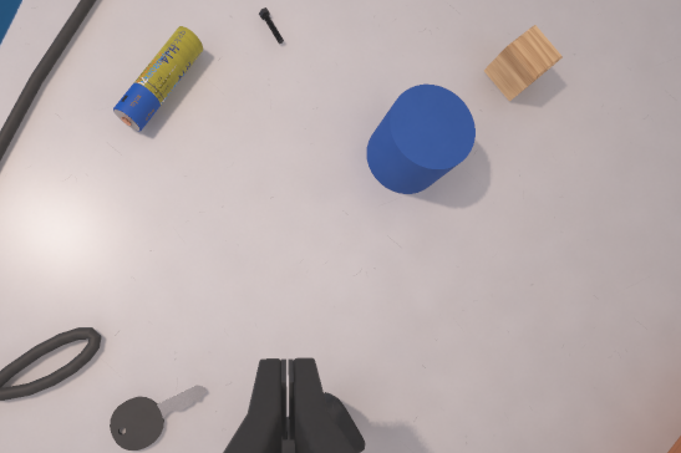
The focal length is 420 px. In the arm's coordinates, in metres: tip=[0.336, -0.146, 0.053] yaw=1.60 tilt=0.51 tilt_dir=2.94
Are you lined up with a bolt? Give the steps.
Bolt: pixel (270, 24)
Going straight down, the gripper lands at: (266, 367)
Offset right in the picture ≈ 0.005 m
Offset up in the picture ≈ 0.216 m
Picture right, in the arm's axes = (cos(yaw), sin(yaw)) = (cos(1.60), sin(1.60)) = (-0.029, 1.000)
Picture up, in the arm's axes = (-sin(yaw), cos(yaw)) = (-1.000, -0.029)
Move = offset right × picture right + offset up × picture up = 0.005 × (-0.029, 1.000) + 0.216 × (-1.000, -0.029) = (-0.216, -0.001) m
Goal = tip + move = (0.336, -0.146) + (-0.216, -0.001) = (0.120, -0.147) m
Length of the move = √((-0.216)² + (-0.001)²) = 0.216 m
Lined up (within 0.02 m)? 0.216 ≥ 0.02, so no
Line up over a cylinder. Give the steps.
Cylinder: pixel (420, 138)
Going straight down, the gripper lands at: (266, 367)
Offset right in the picture ≈ 0.084 m
Offset up in the picture ≈ 0.125 m
Picture right, in the arm's axes = (cos(yaw), sin(yaw)) = (cos(1.60), sin(1.60)) = (-0.029, 1.000)
Picture up, in the arm's axes = (-sin(yaw), cos(yaw)) = (-1.000, -0.029)
Move = offset right × picture right + offset up × picture up = 0.084 × (-0.029, 1.000) + 0.125 × (-1.000, -0.029) = (-0.127, 0.080) m
Goal = tip + move = (0.336, -0.146) + (-0.127, 0.080) = (0.209, -0.066) m
Length of the move = √((-0.127)² + 0.080²) = 0.150 m
Lined up already (within 0.02 m)? 0.150 ≥ 0.02, so no
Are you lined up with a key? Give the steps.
Key: pixel (147, 417)
Going straight down, the gripper lands at: (266, 367)
Offset right in the picture ≈ -0.064 m
Offset up in the picture ≈ -0.023 m
Picture right, in the arm's axes = (cos(yaw), sin(yaw)) = (cos(1.60), sin(1.60)) = (-0.029, 1.000)
Picture up, in the arm's axes = (-sin(yaw), cos(yaw)) = (-1.000, -0.029)
Move = offset right × picture right + offset up × picture up = -0.064 × (-0.029, 1.000) + (-0.023) × (-1.000, -0.029) = (0.025, -0.063) m
Goal = tip + move = (0.336, -0.146) + (0.025, -0.063) = (0.361, -0.209) m
Length of the move = √(0.025² + (-0.063)²) = 0.068 m
Lined up (within 0.02 m)? 0.068 ≥ 0.02, so no
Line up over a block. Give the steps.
Block: pixel (522, 62)
Going straight down, the gripper lands at: (266, 367)
Offset right in the picture ≈ 0.164 m
Offset up in the picture ≈ 0.187 m
Picture right, in the arm's axes = (cos(yaw), sin(yaw)) = (cos(1.60), sin(1.60)) = (-0.029, 1.000)
Picture up, in the arm's axes = (-sin(yaw), cos(yaw)) = (-1.000, -0.029)
Move = offset right × picture right + offset up × picture up = 0.164 × (-0.029, 1.000) + 0.187 × (-1.000, -0.029) = (-0.192, 0.159) m
Goal = tip + move = (0.336, -0.146) + (-0.192, 0.159) = (0.144, 0.013) m
Length of the move = √((-0.192)² + 0.159²) = 0.249 m
Lined up already (within 0.02 m)? 0.249 ≥ 0.02, so no
